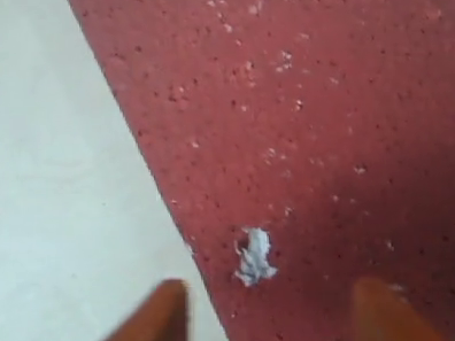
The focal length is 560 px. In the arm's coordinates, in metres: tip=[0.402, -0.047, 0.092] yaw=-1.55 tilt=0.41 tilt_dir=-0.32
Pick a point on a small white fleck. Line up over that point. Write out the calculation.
Small white fleck: pixel (254, 256)
Spot straight below the gripper: (246, 284)
Error right in the image ≈ 0.003 m
Error up in the image ≈ 0.009 m
Image right, in the arm's axes = (cos(yaw), sin(yaw)) = (cos(-1.55), sin(-1.55)) = (0.021, -1.000)
Image up, in the arm's axes = (-sin(yaw), cos(yaw)) = (1.000, 0.021)
Move = error right × image right + error up × image up = 0.003 × (0.021, -1.000) + 0.009 × (1.000, 0.021) = (0.009, -0.003) m
Target = tip + move = (0.402, -0.047) + (0.009, -0.003) = (0.411, -0.050) m
Length of the move = √(0.009² + (-0.003)²) = 0.009 m
Lined up to begin with (within 0.02 m)? 0.009 < 0.02, so yes
